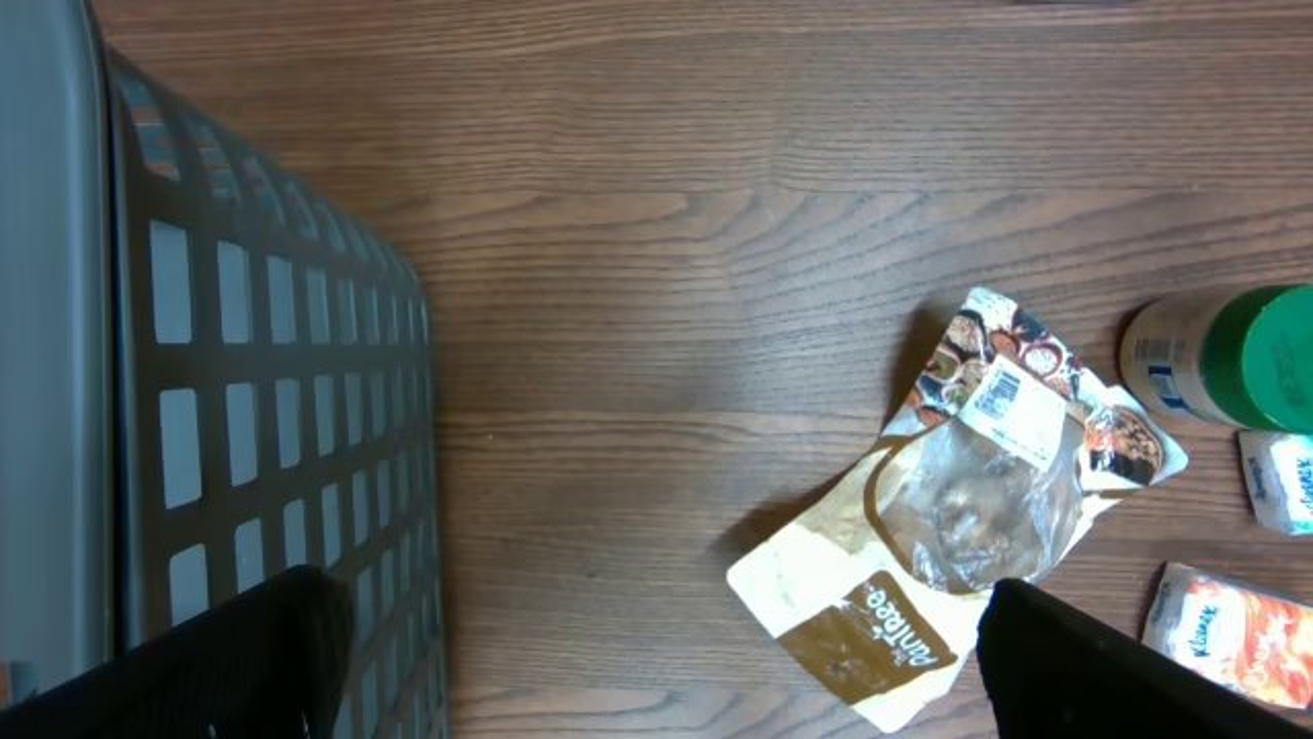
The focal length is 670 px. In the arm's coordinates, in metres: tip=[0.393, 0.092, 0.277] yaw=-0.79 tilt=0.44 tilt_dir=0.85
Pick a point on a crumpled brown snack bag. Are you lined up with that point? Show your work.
Crumpled brown snack bag: at (965, 493)
Where the gripper would land: (674, 425)
Offset right in the picture ≈ 0.155 m
Offset up in the picture ≈ -0.033 m
Picture right, in the arm's axes = (cos(yaw), sin(yaw)) = (cos(-0.79), sin(-0.79)) = (0.704, -0.710)
Picture up, in the arm's axes = (-sin(yaw), cos(yaw)) = (0.710, 0.704)
Move = offset right · picture right + offset up · picture up = 0.155 · (0.704, -0.710) + (-0.033) · (0.710, 0.704) = (0.086, -0.133) m
Goal = tip + move = (0.393, 0.092) + (0.086, -0.133) = (0.479, -0.041) m
Distance to move = √(0.086² + (-0.133)²) = 0.158 m
Lined up (within 0.02 m)? 0.158 ≥ 0.02, so no
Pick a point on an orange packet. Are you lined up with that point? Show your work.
Orange packet: at (1231, 625)
Where the gripper would land: (674, 425)
Offset right in the picture ≈ 0.290 m
Offset up in the picture ≈ -0.098 m
Picture right, in the arm's axes = (cos(yaw), sin(yaw)) = (cos(-0.79), sin(-0.79)) = (0.704, -0.710)
Picture up, in the arm's axes = (-sin(yaw), cos(yaw)) = (0.710, 0.704)
Move = offset right · picture right + offset up · picture up = 0.290 · (0.704, -0.710) + (-0.098) · (0.710, 0.704) = (0.135, -0.275) m
Goal = tip + move = (0.393, 0.092) + (0.135, -0.275) = (0.528, -0.183) m
Distance to move = √(0.135² + (-0.275)²) = 0.306 m
Lined up (within 0.02 m)? 0.306 ≥ 0.02, so no
